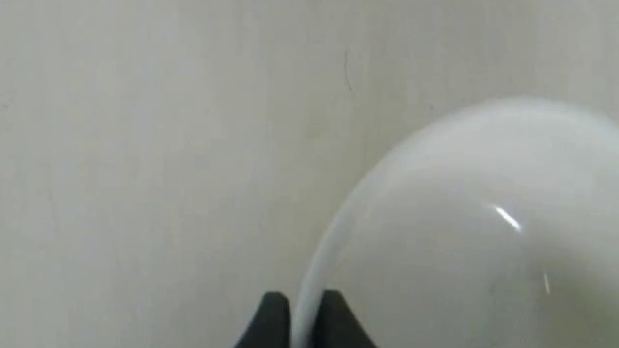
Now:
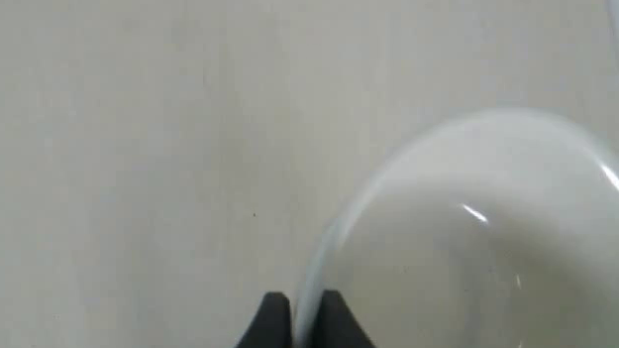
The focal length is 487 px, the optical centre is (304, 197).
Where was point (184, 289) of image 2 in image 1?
out of view
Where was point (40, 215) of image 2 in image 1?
[33, 266]
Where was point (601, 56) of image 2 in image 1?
out of view
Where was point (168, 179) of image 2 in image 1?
[275, 225]
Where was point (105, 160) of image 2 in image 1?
[170, 175]
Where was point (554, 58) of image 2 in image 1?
out of view
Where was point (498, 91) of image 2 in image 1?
out of view
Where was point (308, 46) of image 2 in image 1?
[527, 24]
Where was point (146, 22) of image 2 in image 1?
out of view
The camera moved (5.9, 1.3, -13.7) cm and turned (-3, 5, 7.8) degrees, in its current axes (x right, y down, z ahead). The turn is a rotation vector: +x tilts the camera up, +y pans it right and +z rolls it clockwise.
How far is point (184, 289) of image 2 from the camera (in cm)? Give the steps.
Match in image 1: out of view, so can't triangulate
Estimated depth ~ 29.3 cm
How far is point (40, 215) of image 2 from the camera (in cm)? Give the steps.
Match in image 1: (33, 266)
Lens distortion: small
Corrected for the turn = (33, 266) rotated by (3, -5, -7.8) degrees = (-12, 284)
Shift in y = 284 - 215 = 69 px
Pixels from centre = 284 - 197 = 87 px
Depth = (focal length * move down - pixels from centre * move ahead) / shift = (487 * 1.3 - 87 * (-13.7)) / 69 = (633.1 - (-1191.9)) / 69 = 1825 / 69 = 26.4 cm
